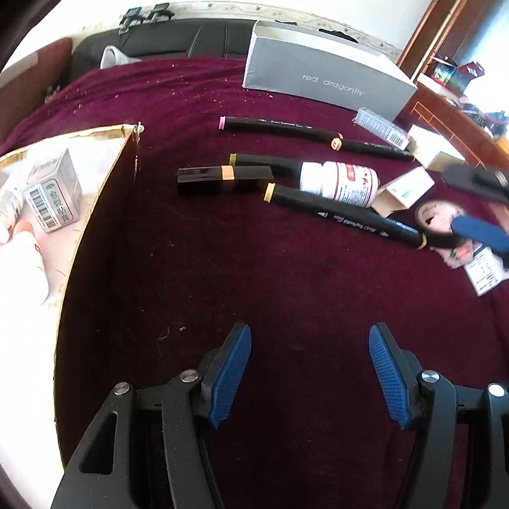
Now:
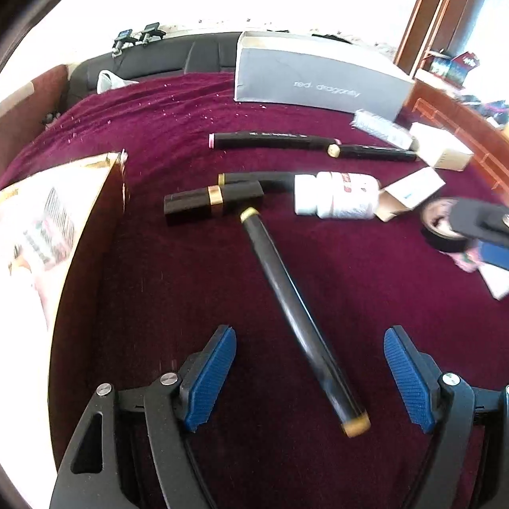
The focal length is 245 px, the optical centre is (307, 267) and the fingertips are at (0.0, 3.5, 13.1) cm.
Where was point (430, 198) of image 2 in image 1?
[424, 197]
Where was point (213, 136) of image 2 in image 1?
[224, 119]
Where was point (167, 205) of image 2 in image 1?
[180, 177]
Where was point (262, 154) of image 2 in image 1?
[268, 141]
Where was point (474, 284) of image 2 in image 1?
[459, 281]
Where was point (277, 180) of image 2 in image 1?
[286, 165]
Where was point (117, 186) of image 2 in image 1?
[131, 157]
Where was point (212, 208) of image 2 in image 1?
[223, 186]
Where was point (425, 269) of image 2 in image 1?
[417, 265]
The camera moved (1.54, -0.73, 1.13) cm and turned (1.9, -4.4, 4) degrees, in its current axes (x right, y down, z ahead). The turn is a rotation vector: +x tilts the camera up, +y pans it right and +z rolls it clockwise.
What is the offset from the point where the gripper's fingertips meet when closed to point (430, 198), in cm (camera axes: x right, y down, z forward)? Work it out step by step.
In image 1: (424, 197)
Lens distortion: too large to triangulate
Depth by eye: about 25.4 cm
Right of the camera: about 14.4 cm
Down from the camera: about -8.2 cm
Offset = (right, down, depth) - fingertips = (14.4, -8.2, 25.4) - (0.0, 3.5, 13.1) = (14.4, -11.7, 12.3) cm
Between the fingers? no
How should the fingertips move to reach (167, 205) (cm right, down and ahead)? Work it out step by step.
In image 1: (180, 177)
Lens distortion: noticeable, but triangulation still works here
Without the rotation = (180, 177) rotated by (-1.9, 4.4, -4) degrees = (199, 197)
Disparity in x = 199 - 167 = 32 px
Pixels from centre = 199 - 307 = -108 px
Depth = (focal length * move right - pixels from centre * move ahead) / disparity = (245 * 1.54 - (-108) * 1.13) / 32 = (377.3 - (-122.04)) / 32 = 499.34 / 32 = 15.6 cm
Right of the camera: about -10.4 cm
Down from the camera: about -4.6 cm
Offset = (right, down, depth) - fingertips = (-10.4, -4.6, 15.6) - (0.0, 3.5, 13.1) = (-10.4, -8.1, 2.5) cm
Between the fingers? no
